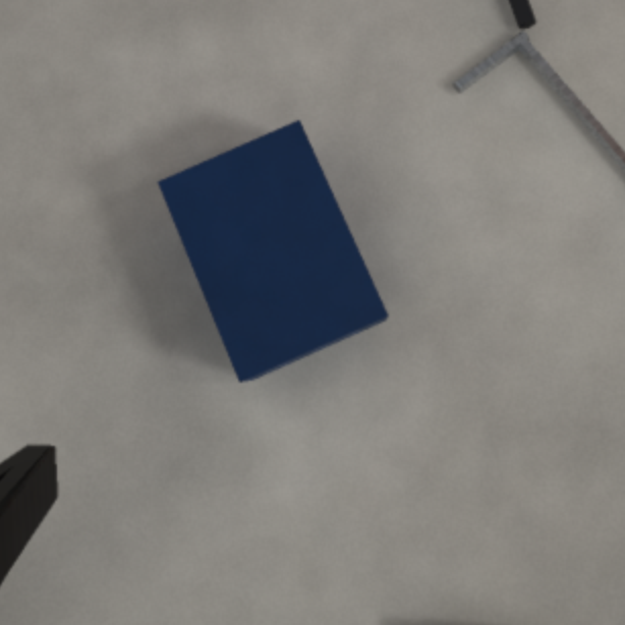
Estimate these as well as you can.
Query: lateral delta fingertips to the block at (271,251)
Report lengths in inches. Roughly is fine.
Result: Should be 1 in to the left.
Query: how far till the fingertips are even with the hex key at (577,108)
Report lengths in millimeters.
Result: Something like 131 mm.
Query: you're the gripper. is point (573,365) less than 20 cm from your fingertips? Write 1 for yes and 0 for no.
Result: 1
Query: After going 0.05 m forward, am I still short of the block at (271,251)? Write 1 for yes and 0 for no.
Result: 1
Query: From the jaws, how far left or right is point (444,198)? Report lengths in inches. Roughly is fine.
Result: Maybe 1 in to the right.
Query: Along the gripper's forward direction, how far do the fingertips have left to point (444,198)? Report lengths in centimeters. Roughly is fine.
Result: Around 13 cm to go.
